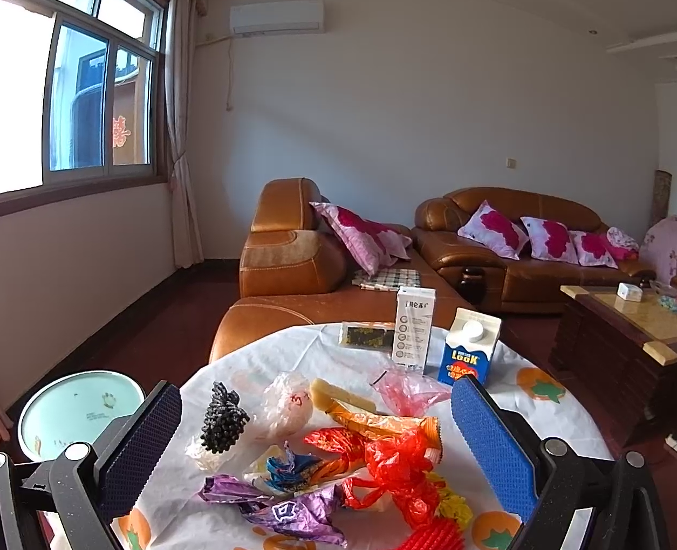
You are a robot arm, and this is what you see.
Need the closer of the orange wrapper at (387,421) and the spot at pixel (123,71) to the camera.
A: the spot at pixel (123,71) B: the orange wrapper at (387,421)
B
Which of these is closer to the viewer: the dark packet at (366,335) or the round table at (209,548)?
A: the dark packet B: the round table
B
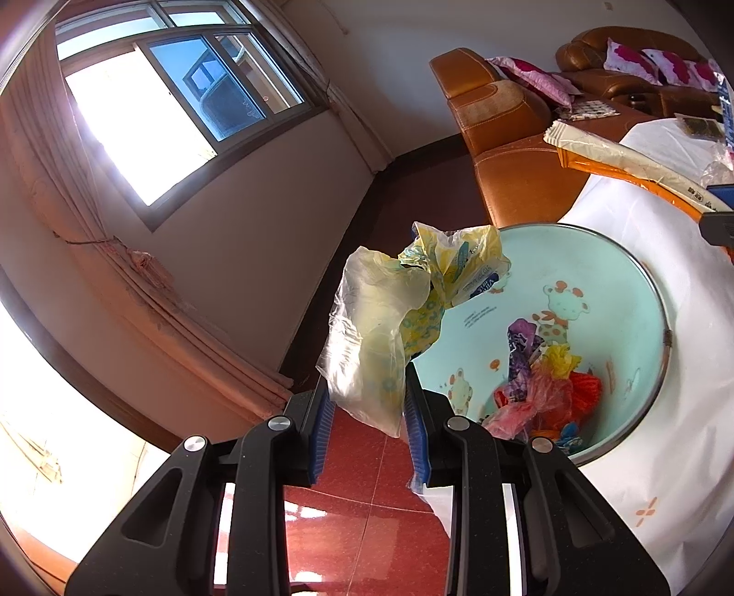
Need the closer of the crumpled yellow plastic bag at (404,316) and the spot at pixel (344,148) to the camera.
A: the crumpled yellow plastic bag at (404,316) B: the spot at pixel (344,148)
A
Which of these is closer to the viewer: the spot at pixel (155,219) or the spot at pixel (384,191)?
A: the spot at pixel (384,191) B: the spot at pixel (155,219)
B
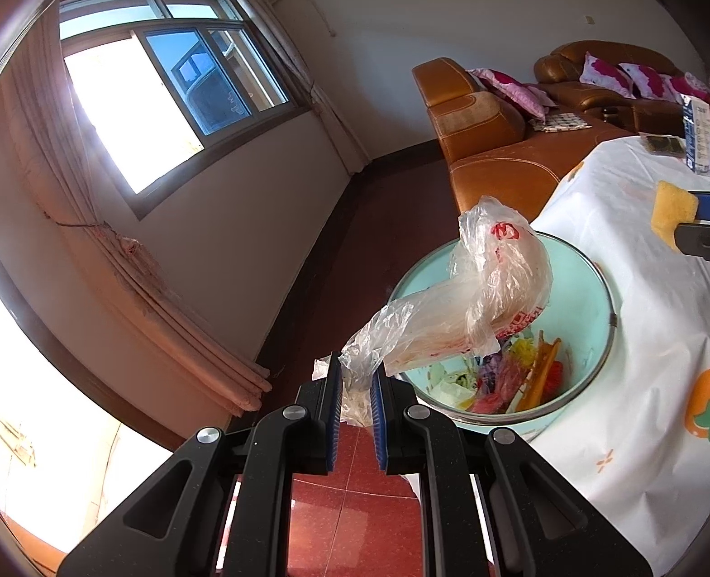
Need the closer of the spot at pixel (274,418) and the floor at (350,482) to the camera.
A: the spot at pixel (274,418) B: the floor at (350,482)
A
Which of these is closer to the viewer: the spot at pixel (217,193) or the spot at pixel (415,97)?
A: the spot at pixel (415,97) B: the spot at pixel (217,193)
B
